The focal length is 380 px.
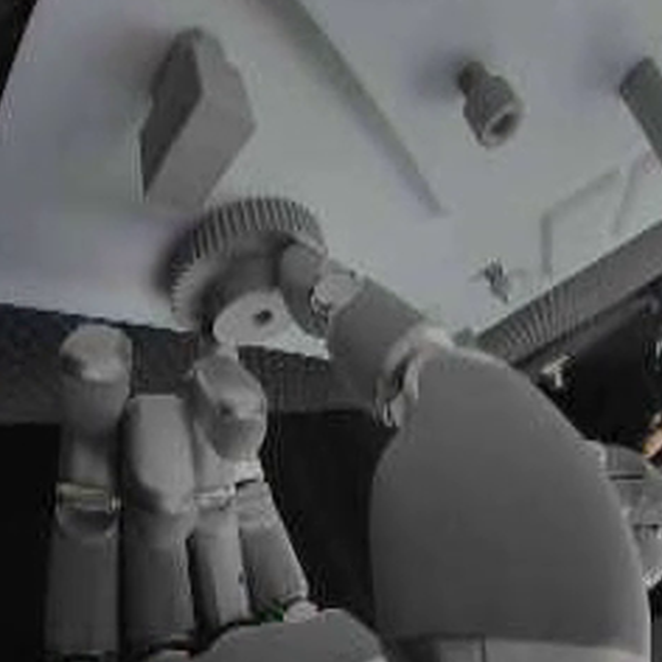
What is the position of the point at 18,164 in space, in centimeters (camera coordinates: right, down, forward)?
(-7.2, -3.4, 6.8)

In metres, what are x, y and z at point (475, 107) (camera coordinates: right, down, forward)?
(0.033, -0.042, 0.080)

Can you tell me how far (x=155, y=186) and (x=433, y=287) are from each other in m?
0.19

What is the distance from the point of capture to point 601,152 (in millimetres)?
146

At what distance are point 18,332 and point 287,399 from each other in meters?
0.23

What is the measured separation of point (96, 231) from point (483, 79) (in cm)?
10.7

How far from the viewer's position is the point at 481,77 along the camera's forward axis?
0.08 metres

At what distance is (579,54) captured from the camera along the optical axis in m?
0.09

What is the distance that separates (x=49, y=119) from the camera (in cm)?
6.5

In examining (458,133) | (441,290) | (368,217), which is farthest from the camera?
(441,290)

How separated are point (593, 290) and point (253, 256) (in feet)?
1.60

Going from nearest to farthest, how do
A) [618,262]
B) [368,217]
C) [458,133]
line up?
[458,133] → [368,217] → [618,262]

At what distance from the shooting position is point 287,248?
0.13m

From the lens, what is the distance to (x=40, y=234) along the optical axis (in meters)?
0.09

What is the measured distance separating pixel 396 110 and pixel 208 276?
0.07m

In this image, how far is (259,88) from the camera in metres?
0.08

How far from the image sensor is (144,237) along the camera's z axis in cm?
10.8

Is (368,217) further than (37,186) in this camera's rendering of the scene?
Yes

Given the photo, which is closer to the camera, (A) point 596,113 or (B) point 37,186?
(B) point 37,186

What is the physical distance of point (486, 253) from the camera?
0.21 metres

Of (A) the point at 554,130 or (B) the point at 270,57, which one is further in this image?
(A) the point at 554,130

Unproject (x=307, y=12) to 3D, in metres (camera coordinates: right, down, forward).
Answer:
(-0.005, -0.057, 0.074)

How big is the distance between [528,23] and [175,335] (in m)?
0.16
